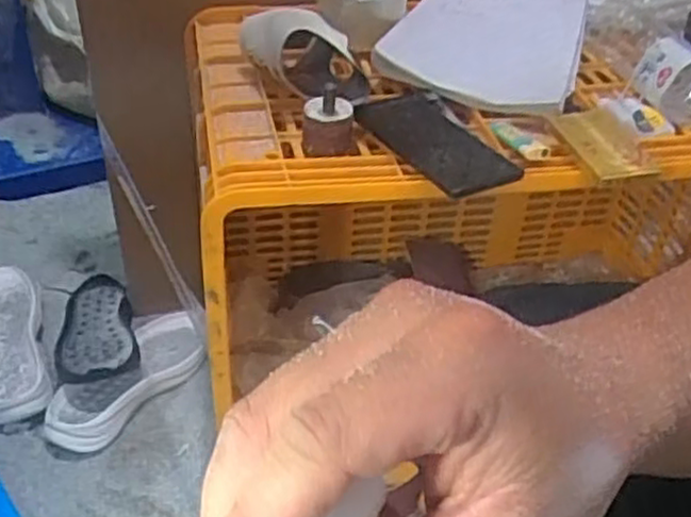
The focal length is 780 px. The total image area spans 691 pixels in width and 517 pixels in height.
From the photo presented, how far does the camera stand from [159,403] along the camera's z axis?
1.061 m

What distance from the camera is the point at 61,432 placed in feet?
3.193

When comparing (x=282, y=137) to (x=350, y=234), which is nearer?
(x=282, y=137)

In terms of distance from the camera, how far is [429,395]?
16.9 cm

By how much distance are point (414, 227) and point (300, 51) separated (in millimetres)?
429

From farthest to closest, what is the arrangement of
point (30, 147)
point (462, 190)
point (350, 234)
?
point (30, 147) → point (350, 234) → point (462, 190)

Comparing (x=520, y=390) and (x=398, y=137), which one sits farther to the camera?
(x=398, y=137)

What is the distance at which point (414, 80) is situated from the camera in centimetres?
77.3

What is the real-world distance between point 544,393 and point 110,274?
113.8 cm

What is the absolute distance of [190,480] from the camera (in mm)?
963

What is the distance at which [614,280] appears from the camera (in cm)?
113.5

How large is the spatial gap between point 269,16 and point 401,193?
272 millimetres

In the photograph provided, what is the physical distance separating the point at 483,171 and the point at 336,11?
0.314 metres

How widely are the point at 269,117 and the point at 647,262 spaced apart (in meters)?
0.691

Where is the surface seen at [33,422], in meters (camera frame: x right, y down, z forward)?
(-0.407, 0.215, 1.003)

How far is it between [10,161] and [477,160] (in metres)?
1.100

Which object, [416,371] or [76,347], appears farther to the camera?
[76,347]

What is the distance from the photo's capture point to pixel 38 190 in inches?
56.88

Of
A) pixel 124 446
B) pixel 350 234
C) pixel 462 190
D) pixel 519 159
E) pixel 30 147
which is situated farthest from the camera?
pixel 30 147

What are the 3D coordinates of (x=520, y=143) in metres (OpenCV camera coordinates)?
(0.155, -0.102, 0.693)

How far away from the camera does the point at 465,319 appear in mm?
180

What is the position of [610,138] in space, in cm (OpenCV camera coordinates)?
(23.2, -10.5, 68.6)

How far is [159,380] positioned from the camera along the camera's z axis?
106.2 centimetres
